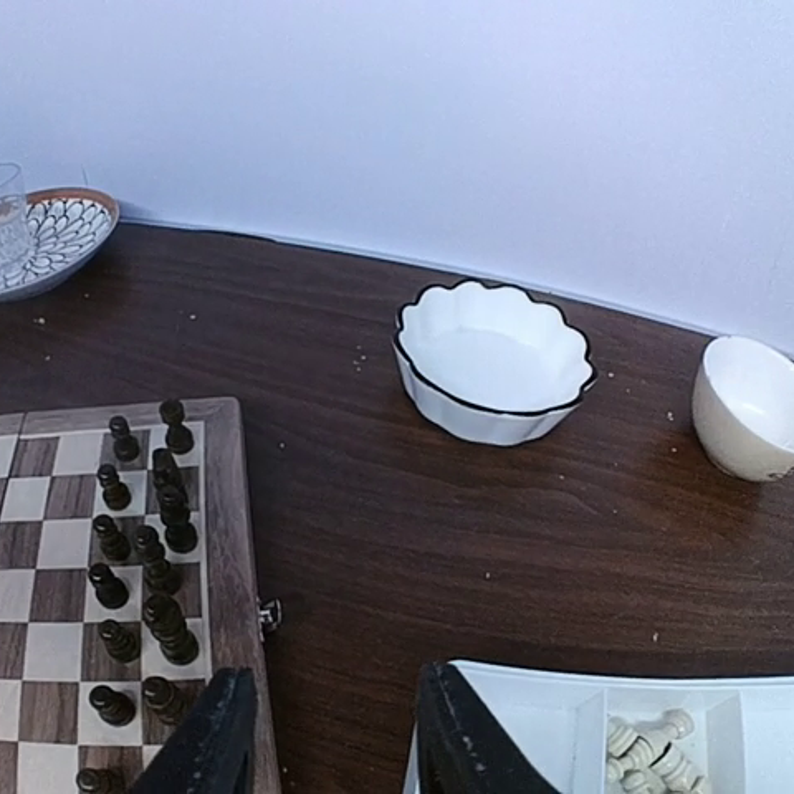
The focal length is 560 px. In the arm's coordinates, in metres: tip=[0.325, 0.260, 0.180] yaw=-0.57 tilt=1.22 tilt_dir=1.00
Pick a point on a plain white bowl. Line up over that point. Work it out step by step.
Plain white bowl: at (493, 363)
Going straight down, the gripper lands at: (335, 788)
Gap right in the image ≈ 0.120 m
Gap up in the image ≈ 0.276 m
Image right, in the arm's axes = (cos(yaw), sin(yaw)) = (cos(-0.57), sin(-0.57)) = (0.842, -0.540)
Image up, in the arm's axes = (-sin(yaw), cos(yaw)) = (0.540, 0.842)
Move = gap right · image right + gap up · image up = 0.120 · (0.842, -0.540) + 0.276 · (0.540, 0.842) = (0.250, 0.168) m
Target = tip + move = (0.325, 0.260) + (0.250, 0.168) = (0.575, 0.428) m
Distance to move = √(0.250² + 0.168²) = 0.301 m
Lined up before the move (within 0.02 m)? 0.301 ≥ 0.02, so no
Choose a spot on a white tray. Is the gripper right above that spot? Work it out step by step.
White tray: at (740, 735)
Going straight down, the gripper lands at: (335, 788)
Gap right in the image ≈ 0.196 m
Gap up in the image ≈ -0.010 m, ignoring height (the point only appears above the landing spot because of the viewpoint)
Image right, in the arm's axes = (cos(yaw), sin(yaw)) = (cos(-0.57), sin(-0.57)) = (0.842, -0.540)
Image up, in the arm's axes = (-sin(yaw), cos(yaw)) = (0.540, 0.842)
Move = gap right · image right + gap up · image up = 0.196 · (0.842, -0.540) + (-0.010) · (0.540, 0.842) = (0.160, -0.114) m
Target = tip + move = (0.325, 0.260) + (0.160, -0.114) = (0.485, 0.146) m
Distance to move = √(0.160² + (-0.114)²) = 0.196 m
Lined up (within 0.02 m)? 0.196 ≥ 0.02, so no
